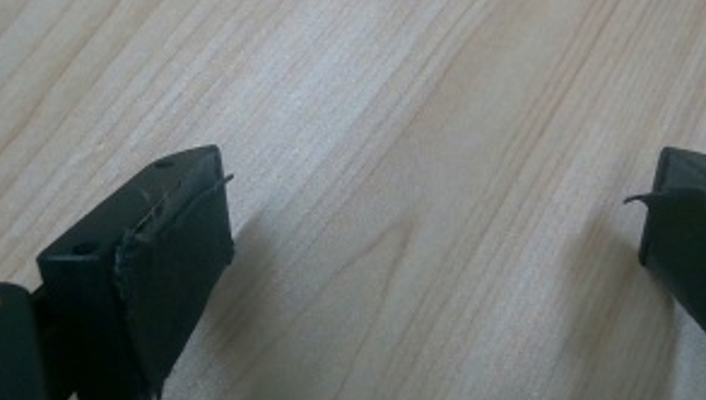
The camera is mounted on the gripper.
- distance from camera to the spot at pixel 531,30? I need it in cm. Number only.
= 12.1
- How far from the camera would you say the spot at pixel 208,379 is? I need it in cm. Number only.
= 9.6
- Ranking the spot at pixel 230,324 and the spot at pixel 102,377 by distance from the camera, which comes out farther?
= spot at pixel 230,324
